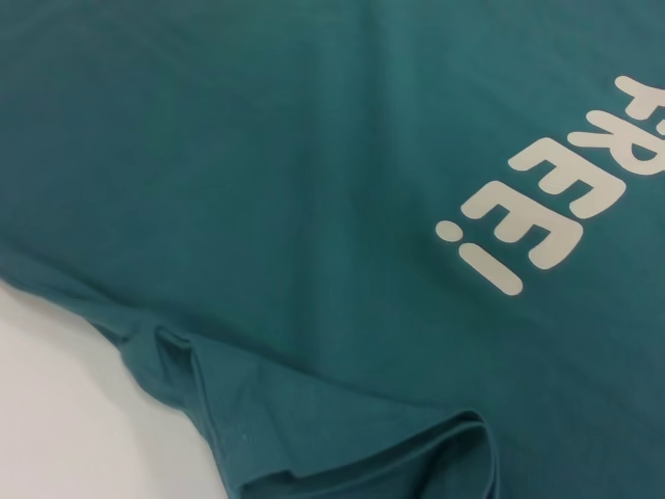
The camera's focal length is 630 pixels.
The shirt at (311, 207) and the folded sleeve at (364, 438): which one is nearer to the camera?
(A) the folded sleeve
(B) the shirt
A
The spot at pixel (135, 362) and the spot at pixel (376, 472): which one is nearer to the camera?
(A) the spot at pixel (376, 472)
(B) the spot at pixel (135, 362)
A
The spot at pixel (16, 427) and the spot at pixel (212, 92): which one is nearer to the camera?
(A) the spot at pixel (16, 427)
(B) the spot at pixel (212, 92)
A
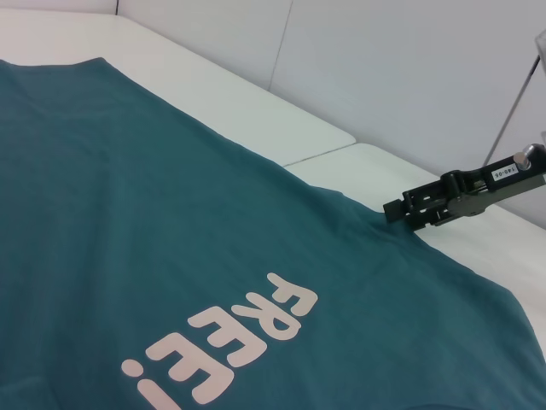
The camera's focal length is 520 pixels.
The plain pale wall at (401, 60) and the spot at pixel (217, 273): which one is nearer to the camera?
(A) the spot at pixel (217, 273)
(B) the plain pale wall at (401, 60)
A
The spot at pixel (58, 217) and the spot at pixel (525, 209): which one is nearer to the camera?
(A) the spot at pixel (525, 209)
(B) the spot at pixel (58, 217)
B
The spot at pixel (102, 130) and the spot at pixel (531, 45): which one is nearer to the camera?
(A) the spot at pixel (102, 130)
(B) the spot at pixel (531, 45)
A
